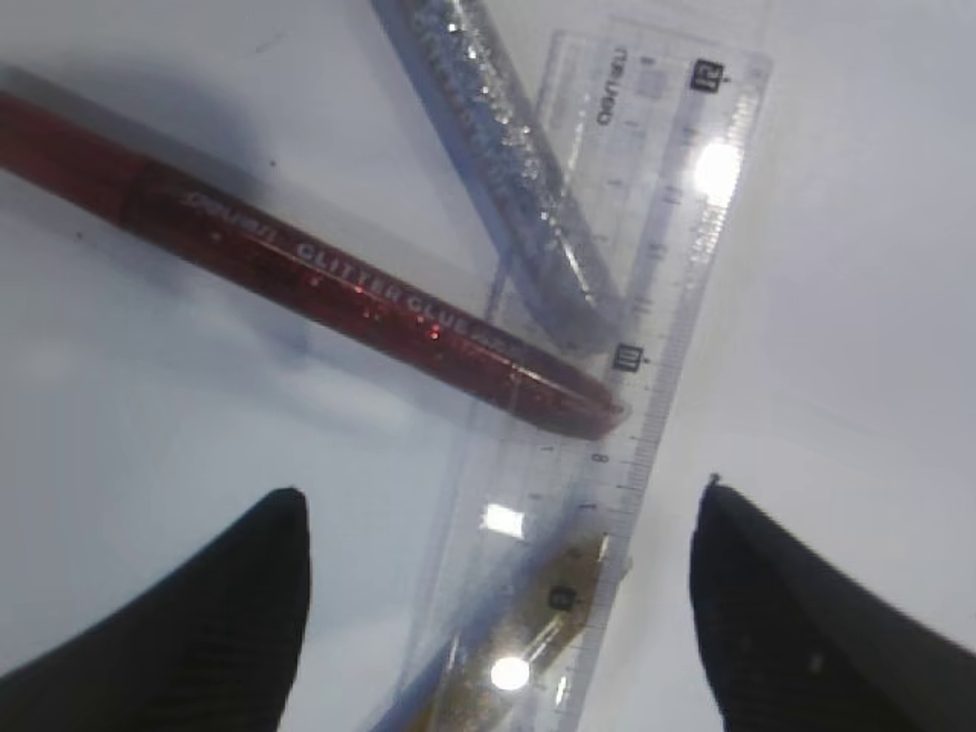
A sideways reach starts at the silver glitter glue pen at [446, 38] and ends at the red glitter glue pen at [141, 194]. Which image direction is that, left or right?
=> Left
With the camera looking straight north, which compass direction, west or east, leads from the silver glitter glue pen at [446, 38] toward the red glitter glue pen at [141, 194]?
=> West
